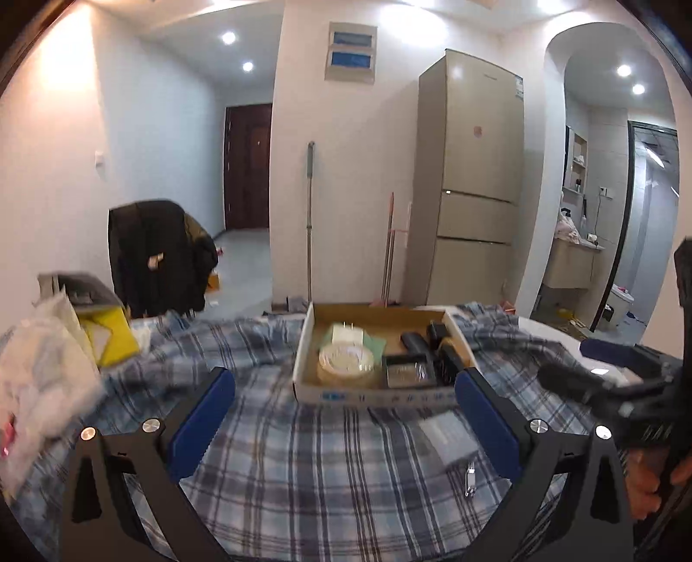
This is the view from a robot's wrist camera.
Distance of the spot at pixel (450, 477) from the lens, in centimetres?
21

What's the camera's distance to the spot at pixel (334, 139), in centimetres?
149

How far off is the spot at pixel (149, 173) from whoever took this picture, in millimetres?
1775

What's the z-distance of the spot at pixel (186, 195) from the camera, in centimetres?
263

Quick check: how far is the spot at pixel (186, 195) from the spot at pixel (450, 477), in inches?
135

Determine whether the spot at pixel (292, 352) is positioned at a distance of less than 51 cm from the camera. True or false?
True.

